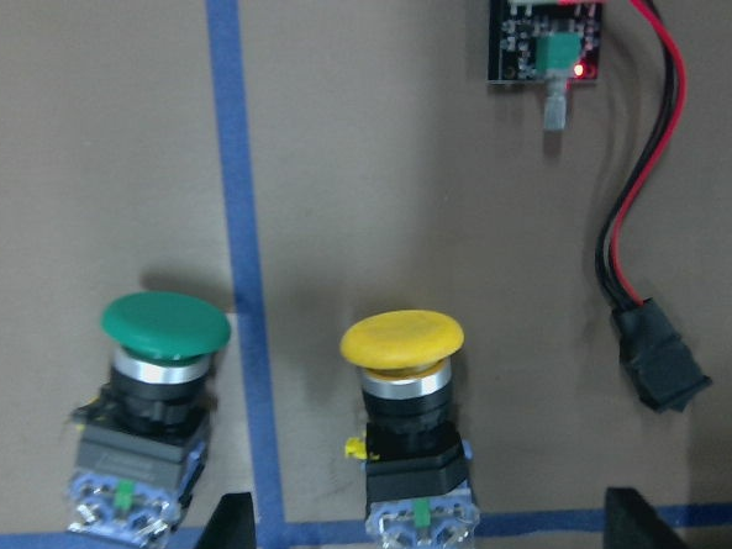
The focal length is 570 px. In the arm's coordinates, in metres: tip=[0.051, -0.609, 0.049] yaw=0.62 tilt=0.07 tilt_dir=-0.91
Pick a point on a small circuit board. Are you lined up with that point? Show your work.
Small circuit board: pixel (520, 25)
Spot straight below the gripper: (419, 467)
Gap right in the picture: about 0.033 m
Gap up in the picture: about 0.135 m
Picture right, in the arm's axes = (cos(yaw), sin(yaw)) = (cos(0.62), sin(0.62)) = (0.814, 0.581)
Picture up, in the arm's axes = (-sin(yaw), cos(yaw)) = (-0.581, 0.814)
Move = gap right * picture right + gap up * picture up = 0.033 * (0.814, 0.581) + 0.135 * (-0.581, 0.814) = (-0.052, 0.129) m
Target = tip + move = (0.051, -0.609) + (-0.052, 0.129) = (-0.001, -0.480) m
Distance to move = sqrt((-0.052)^2 + 0.129^2) = 0.139 m
Lined up (within 0.02 m)? 0.139 >= 0.02, so no
